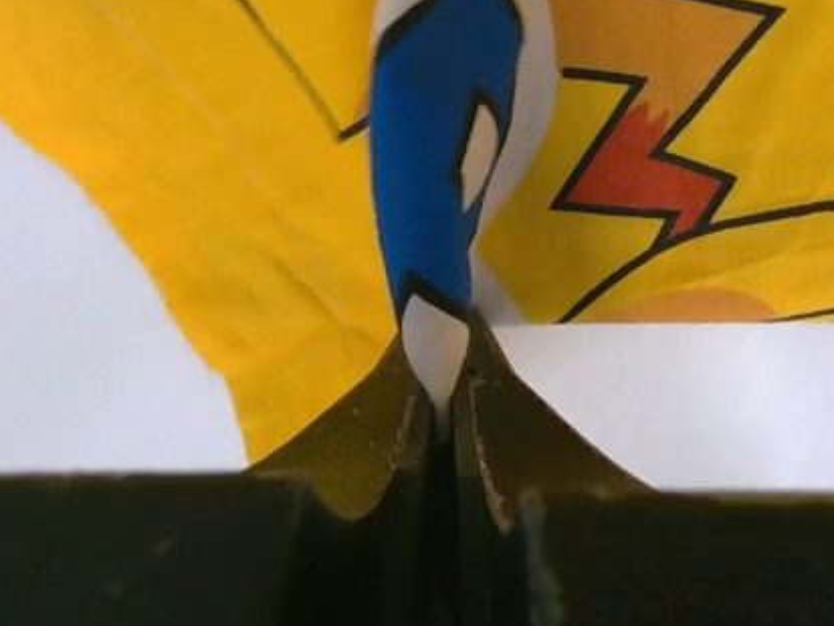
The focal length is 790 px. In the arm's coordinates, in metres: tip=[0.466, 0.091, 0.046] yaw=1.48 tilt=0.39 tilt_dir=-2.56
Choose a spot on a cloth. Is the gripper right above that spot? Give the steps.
Cloth: pixel (832, 23)
Going straight down, the gripper lands at: (474, 249)
Offset right in the image ≈ 0.059 m
Offset up in the image ≈ 0.055 m
Image right, in the arm's axes = (cos(yaw), sin(yaw)) = (cos(1.48), sin(1.48)) = (0.091, 0.996)
Image up, in the arm's axes = (-sin(yaw), cos(yaw)) = (-0.996, 0.091)
Move = offset right × image right + offset up × image up = 0.059 × (0.091, 0.996) + 0.055 × (-0.996, 0.091) = (-0.049, 0.064) m
New position = tip + move = (0.466, 0.091) + (-0.049, 0.064) = (0.417, 0.155) m
Distance to move = √((-0.049)² + 0.064²) = 0.081 m
Lined up (within 0.02 m)? 0.081 ≥ 0.02, so no
